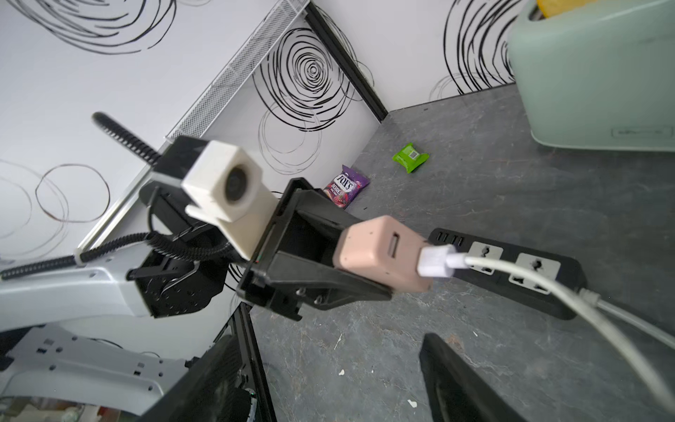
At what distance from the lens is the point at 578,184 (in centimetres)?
27.9

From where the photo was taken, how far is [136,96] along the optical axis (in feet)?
1.723

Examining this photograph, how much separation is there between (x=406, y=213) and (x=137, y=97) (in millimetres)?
628

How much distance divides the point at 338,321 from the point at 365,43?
0.647 meters

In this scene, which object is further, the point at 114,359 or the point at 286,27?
the point at 286,27

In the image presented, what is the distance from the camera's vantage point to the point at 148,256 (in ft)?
0.812

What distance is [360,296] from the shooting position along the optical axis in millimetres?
153

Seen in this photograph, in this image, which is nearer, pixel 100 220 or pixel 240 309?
pixel 100 220

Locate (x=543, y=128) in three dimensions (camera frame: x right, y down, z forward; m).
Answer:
(0.273, -0.098, 0.302)

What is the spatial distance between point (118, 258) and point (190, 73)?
1.588 ft

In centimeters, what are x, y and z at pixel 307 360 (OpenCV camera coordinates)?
(-4.2, 24.9, 41.8)

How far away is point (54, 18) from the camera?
456 mm

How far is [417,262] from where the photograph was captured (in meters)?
0.122

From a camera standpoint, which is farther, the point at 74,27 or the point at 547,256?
the point at 74,27

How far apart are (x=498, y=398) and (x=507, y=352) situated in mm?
240

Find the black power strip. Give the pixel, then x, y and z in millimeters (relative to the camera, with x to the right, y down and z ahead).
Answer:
[503, 284], at (184, 74, 251)

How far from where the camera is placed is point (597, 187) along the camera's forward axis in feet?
0.871

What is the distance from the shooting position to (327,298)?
18.1cm
